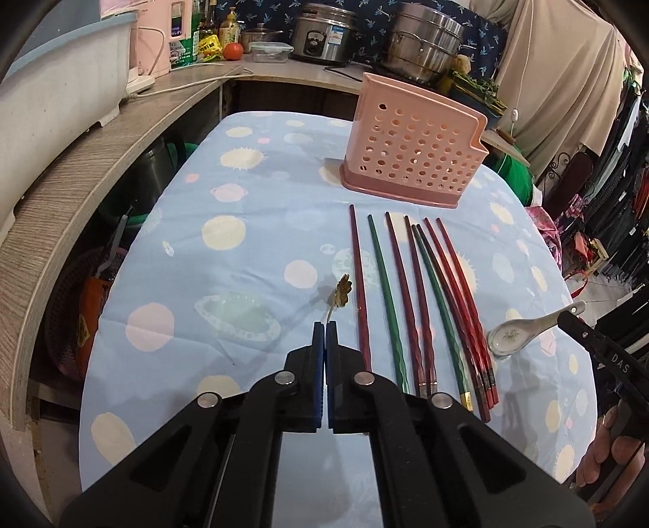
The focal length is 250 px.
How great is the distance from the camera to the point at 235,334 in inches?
7.05

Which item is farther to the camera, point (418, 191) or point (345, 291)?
point (418, 191)

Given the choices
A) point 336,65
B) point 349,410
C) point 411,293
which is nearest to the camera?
point 349,410

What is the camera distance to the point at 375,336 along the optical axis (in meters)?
0.200

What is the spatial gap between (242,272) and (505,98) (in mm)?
1393

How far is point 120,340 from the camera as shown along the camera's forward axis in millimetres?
148

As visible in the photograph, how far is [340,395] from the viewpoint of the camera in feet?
0.236

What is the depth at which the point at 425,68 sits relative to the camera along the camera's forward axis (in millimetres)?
632

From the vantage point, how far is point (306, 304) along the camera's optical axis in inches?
8.11

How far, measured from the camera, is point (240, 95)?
2.090 ft

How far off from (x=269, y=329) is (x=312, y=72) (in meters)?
0.768

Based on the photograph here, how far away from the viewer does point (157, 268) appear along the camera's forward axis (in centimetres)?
19.4

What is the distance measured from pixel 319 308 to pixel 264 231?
0.315 ft

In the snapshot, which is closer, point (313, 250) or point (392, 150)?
point (313, 250)

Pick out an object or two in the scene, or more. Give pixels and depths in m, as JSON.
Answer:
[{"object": "pink perforated utensil holder", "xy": [414, 159], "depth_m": 0.274}, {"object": "gold flower-bowl spoon", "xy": [342, 293], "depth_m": 0.211}, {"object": "tablecloth", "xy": [252, 244], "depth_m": 0.231}]

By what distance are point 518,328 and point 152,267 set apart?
0.360 m

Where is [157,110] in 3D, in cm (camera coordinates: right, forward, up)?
(-25.3, 25.8, 22.9)

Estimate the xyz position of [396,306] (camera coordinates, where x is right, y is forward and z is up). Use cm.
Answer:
(6.6, 22.1, -4.0)
